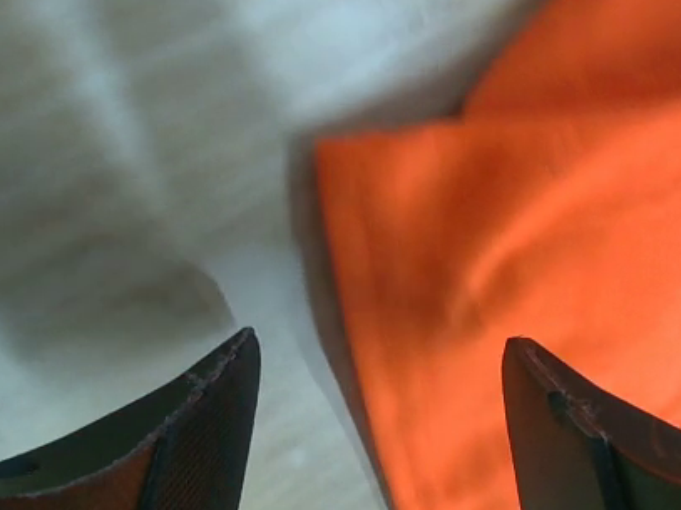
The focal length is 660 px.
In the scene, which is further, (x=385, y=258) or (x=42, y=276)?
(x=385, y=258)

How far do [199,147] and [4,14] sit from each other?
0.134ft

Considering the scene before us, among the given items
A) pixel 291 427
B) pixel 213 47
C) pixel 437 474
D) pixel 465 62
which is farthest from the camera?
pixel 437 474

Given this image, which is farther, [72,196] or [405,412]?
[405,412]

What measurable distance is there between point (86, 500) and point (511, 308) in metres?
0.14

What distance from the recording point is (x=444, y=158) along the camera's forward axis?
0.513 ft

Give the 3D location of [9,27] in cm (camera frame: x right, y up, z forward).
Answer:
(-5.6, 3.8, 11.6)

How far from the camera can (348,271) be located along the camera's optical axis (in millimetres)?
162

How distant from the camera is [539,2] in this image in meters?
0.16

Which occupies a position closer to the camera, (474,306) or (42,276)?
(42,276)

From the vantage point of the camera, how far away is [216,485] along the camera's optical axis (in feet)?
0.36

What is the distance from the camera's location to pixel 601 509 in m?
0.08

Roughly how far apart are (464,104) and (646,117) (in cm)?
4.6

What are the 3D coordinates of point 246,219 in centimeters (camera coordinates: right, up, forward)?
(-2.1, 0.8, 15.1)

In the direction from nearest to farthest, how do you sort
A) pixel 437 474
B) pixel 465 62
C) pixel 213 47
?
pixel 213 47 → pixel 465 62 → pixel 437 474

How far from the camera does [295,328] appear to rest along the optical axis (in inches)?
6.66

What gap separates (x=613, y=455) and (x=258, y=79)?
0.328 feet

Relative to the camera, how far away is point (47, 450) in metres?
0.08

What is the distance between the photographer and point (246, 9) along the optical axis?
0.13m

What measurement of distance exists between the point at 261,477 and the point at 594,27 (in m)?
0.15

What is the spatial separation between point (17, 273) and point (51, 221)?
0.041 ft

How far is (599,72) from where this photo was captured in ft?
0.52

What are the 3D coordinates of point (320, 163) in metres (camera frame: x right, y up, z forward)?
(-0.004, 0.021, 0.150)
